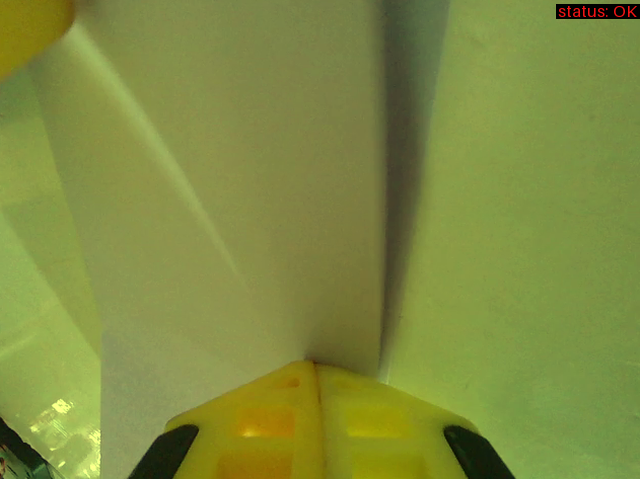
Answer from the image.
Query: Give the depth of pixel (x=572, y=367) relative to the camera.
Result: The depth is 53 millimetres.
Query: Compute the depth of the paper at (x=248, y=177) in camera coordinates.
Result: It's about 70 millimetres away.
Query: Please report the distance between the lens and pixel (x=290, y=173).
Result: Around 65 millimetres.
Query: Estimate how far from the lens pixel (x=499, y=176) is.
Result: 47 millimetres or so.
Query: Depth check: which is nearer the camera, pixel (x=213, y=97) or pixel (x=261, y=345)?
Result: Pixel (x=213, y=97) is nearer.
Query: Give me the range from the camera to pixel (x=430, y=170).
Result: Pixel (x=430, y=170) sits about 51 millimetres away.
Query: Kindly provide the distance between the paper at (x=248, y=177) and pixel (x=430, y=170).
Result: Approximately 33 millimetres.
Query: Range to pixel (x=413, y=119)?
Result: Estimated at 51 millimetres.
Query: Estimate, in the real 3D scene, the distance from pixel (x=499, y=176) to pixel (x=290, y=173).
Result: Roughly 32 millimetres.
